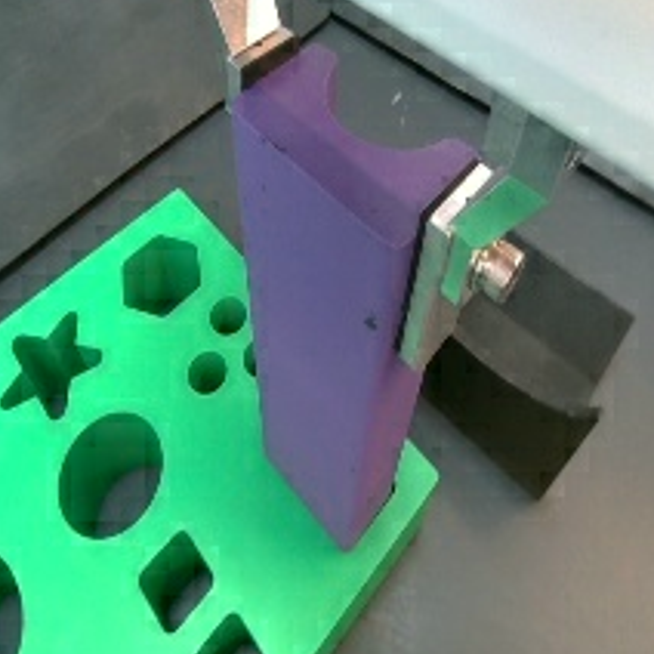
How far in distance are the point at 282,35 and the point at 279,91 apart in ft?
0.047

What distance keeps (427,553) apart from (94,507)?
0.642 feet

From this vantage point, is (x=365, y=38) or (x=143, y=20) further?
(x=365, y=38)

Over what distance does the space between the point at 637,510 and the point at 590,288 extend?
10.7cm

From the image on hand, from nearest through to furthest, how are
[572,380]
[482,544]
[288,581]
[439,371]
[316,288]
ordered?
[316,288] < [288,581] < [482,544] < [439,371] < [572,380]

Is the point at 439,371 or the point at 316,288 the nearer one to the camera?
the point at 316,288

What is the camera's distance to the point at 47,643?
204mm

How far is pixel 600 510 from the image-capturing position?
29.2cm

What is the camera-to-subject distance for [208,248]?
31.4 centimetres

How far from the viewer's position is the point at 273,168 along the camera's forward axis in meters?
0.128

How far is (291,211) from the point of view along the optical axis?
0.130 metres

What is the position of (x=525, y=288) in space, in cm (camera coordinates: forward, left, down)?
(34.2, -13.9, -2.0)

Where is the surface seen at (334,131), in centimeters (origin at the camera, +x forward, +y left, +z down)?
(12.7, -0.2, -3.8)

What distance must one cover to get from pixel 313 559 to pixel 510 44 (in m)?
0.195

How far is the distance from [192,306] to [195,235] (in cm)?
4.4

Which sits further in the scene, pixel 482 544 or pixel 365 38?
pixel 365 38

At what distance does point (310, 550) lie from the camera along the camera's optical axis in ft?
0.746

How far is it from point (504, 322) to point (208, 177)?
259 millimetres

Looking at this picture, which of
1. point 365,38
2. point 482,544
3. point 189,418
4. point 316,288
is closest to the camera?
point 316,288

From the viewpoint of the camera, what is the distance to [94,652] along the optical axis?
0.203m

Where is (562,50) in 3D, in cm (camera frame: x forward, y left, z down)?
(6.6, -3.2, -2.8)

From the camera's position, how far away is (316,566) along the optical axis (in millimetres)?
224

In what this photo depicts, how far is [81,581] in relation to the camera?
0.712 feet
